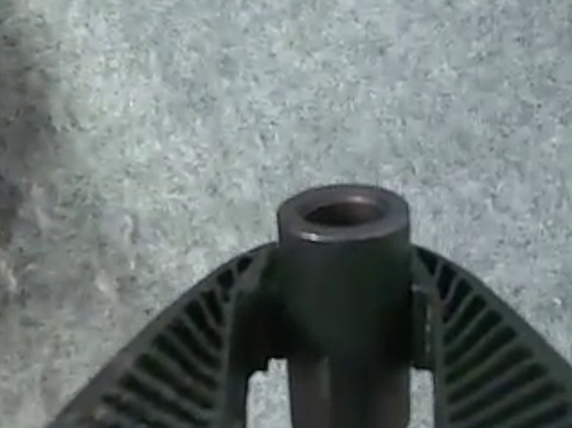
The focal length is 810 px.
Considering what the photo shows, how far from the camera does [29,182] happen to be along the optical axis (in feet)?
1.025

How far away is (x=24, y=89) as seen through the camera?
31.6 centimetres

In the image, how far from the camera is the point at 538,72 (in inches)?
11.36

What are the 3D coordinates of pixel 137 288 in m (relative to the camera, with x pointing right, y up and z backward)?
(-0.052, -0.026, -0.302)

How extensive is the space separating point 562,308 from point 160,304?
5.59 inches

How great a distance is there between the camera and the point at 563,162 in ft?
0.936

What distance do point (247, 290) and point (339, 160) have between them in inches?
6.97

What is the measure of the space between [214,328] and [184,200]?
0.623 ft

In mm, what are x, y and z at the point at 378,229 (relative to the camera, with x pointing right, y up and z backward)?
(14, -2, -122)

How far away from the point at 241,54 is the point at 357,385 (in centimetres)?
19.8

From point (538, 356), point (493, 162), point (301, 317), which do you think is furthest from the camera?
point (493, 162)

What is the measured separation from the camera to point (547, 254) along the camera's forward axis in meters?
0.284

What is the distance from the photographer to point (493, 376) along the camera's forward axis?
0.104m

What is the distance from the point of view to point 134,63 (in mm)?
311

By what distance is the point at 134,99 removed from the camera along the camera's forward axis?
1.015ft

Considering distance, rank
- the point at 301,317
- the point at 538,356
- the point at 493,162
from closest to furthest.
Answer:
the point at 538,356 → the point at 301,317 → the point at 493,162

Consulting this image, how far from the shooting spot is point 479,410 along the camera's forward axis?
0.098 metres

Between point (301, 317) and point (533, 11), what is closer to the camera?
point (301, 317)

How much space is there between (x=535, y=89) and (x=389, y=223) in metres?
0.187

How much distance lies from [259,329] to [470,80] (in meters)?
0.192

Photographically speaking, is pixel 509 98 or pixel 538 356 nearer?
pixel 538 356

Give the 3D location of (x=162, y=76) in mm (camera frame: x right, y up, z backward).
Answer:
(-45, 51, -308)

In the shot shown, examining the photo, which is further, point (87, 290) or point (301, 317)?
point (87, 290)
